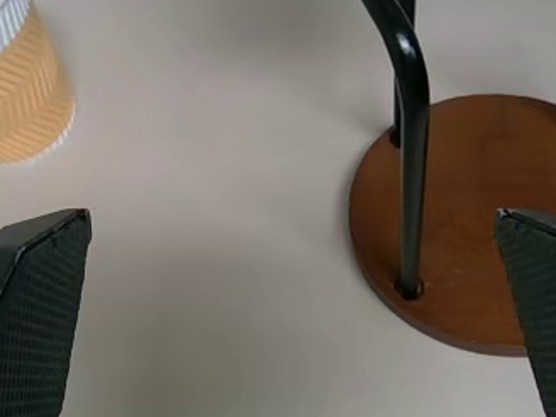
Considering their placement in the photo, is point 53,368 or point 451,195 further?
point 451,195

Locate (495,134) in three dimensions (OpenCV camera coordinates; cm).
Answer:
(8.6, -2.9, 27.1)

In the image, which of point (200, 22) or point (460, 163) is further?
point (200, 22)

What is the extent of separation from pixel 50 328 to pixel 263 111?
229mm

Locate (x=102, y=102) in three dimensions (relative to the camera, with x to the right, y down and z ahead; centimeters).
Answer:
(-8.7, -5.2, 32.3)

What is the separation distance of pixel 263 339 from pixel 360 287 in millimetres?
41

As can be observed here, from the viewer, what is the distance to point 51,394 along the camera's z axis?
3.31 inches

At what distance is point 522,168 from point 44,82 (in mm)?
202

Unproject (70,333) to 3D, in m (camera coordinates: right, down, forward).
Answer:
(-0.029, 0.018, 0.093)

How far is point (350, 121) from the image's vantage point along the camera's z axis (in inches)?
11.55

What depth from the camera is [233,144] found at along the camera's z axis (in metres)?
0.297

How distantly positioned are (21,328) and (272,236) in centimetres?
20.0

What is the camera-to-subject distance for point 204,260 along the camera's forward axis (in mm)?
270

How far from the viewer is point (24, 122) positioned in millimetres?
291

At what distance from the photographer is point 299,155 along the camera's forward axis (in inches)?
11.38

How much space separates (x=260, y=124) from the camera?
0.983 feet

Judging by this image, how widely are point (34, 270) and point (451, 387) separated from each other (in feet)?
0.613

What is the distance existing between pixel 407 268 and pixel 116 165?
14.6 cm

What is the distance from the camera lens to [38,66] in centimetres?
27.9

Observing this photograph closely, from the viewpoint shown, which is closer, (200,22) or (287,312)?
(287,312)

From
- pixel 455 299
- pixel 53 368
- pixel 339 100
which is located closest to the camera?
pixel 53 368

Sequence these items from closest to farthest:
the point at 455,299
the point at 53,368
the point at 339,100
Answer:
the point at 53,368 < the point at 455,299 < the point at 339,100

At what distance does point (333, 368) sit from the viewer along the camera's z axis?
242mm
